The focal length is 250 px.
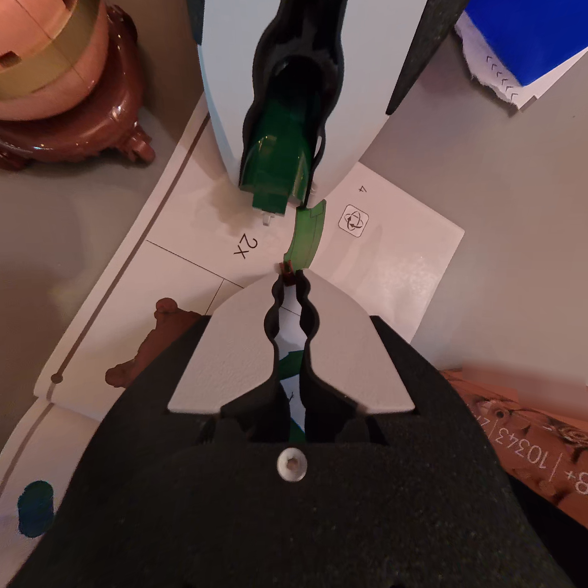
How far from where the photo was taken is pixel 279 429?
0.143 meters

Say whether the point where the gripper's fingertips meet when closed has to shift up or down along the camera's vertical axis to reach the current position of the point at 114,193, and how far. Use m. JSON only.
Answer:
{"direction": "up", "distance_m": 0.043}

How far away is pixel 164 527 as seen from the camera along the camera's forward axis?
0.041 metres

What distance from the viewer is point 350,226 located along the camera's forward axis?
15.3 centimetres

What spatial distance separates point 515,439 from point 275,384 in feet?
0.359

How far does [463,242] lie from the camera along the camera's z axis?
16.6cm

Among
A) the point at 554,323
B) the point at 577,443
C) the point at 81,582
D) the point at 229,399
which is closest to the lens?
the point at 81,582

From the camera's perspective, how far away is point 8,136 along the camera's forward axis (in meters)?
0.104

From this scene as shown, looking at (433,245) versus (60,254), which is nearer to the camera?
(60,254)

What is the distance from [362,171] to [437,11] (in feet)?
0.240

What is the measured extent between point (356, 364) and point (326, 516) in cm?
3.9

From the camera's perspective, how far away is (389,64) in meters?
0.093

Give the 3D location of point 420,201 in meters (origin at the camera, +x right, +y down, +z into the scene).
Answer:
(0.082, -0.060, 0.161)

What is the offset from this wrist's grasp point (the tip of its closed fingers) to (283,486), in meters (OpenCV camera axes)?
(0.000, 0.047, -0.097)

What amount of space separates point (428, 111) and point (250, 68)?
12.5cm

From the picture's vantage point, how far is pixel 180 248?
0.137m

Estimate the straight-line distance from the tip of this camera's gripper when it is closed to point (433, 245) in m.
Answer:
0.097

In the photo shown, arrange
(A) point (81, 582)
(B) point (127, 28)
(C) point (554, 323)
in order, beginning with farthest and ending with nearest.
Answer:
(C) point (554, 323), (B) point (127, 28), (A) point (81, 582)

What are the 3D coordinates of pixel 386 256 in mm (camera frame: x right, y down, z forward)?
(59, -24, 157)

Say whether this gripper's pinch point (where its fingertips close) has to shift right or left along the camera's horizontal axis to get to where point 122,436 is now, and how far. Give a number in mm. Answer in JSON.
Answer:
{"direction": "left", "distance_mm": 38}

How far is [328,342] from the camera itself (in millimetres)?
83

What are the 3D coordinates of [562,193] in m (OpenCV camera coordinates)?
(0.194, -0.073, 0.178)

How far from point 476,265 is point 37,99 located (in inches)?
9.08

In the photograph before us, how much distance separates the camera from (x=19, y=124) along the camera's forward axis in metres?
0.102

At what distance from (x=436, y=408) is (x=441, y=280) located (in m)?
0.123

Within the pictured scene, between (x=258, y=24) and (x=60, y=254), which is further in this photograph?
(x=60, y=254)
